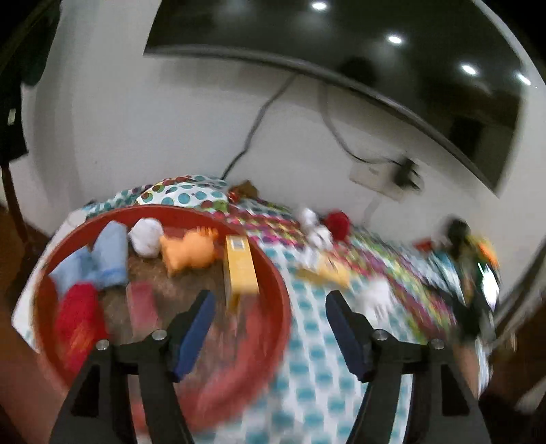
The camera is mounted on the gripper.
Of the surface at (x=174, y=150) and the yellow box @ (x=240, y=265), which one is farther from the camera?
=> the surface at (x=174, y=150)
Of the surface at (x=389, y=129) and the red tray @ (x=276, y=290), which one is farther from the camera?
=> the surface at (x=389, y=129)
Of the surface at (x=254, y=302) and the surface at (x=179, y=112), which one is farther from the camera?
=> the surface at (x=179, y=112)
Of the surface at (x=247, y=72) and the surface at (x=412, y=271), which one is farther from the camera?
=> the surface at (x=412, y=271)
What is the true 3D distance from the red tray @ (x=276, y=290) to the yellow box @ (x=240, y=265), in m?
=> approx. 0.06 m
